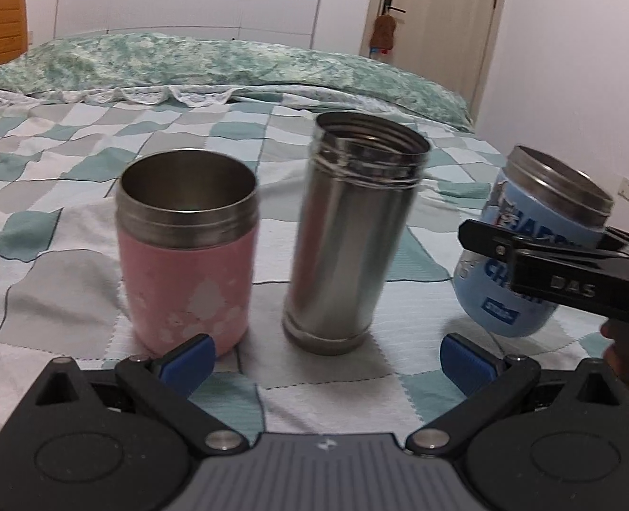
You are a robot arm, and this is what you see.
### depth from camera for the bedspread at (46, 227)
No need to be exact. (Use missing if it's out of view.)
10 inches

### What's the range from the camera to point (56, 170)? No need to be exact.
16 inches

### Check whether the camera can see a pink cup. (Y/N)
Y

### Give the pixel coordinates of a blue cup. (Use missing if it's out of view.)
(476, 292)

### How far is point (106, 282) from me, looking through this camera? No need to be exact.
9 inches

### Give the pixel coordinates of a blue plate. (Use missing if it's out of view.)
missing

